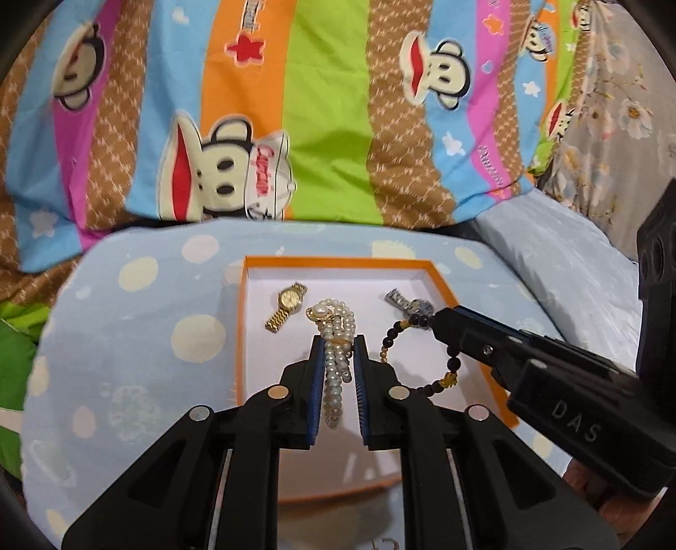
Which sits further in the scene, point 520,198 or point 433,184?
point 520,198

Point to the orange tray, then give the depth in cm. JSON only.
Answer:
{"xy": [338, 262], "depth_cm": 26.8}

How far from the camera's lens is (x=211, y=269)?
0.25 m

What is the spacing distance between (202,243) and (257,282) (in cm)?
9.8

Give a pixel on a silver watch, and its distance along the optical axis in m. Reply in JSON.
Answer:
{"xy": [407, 305], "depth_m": 0.257}

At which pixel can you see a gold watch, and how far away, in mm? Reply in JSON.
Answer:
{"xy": [286, 305], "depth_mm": 233}

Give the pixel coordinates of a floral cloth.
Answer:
(625, 105)

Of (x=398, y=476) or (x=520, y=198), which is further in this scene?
(x=520, y=198)

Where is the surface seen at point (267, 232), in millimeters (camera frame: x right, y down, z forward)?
(-89, -53, 319)

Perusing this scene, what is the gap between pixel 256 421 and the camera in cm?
6.3

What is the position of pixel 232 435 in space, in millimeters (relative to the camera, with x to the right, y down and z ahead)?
(-31, 48, 63)

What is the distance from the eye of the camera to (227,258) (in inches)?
10.69

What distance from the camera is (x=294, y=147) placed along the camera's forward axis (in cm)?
36.6

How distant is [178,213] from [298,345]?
275mm

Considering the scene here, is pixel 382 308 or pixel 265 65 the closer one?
pixel 382 308

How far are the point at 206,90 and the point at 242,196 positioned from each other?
179mm

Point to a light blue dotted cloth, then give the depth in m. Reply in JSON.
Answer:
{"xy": [140, 360], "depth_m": 0.164}

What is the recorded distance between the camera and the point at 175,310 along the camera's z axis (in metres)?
0.21

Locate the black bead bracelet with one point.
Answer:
[405, 338]

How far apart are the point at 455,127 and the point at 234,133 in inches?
17.87

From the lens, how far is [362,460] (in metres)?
0.15

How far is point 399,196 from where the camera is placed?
0.42 metres

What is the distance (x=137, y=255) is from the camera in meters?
0.24
